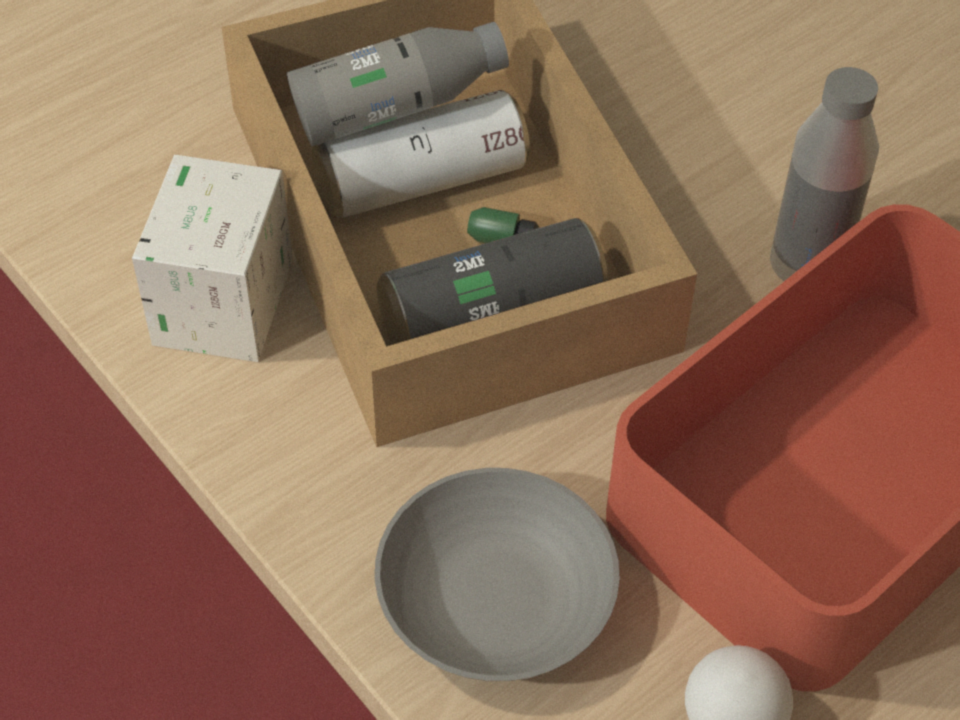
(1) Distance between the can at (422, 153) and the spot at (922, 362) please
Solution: 337 mm
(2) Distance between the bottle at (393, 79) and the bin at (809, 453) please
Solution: 340 mm
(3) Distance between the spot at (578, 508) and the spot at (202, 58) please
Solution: 464 mm
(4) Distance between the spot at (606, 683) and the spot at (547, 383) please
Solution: 194 mm
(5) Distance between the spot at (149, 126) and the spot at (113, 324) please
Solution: 172 mm
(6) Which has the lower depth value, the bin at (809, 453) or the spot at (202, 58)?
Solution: the bin at (809, 453)
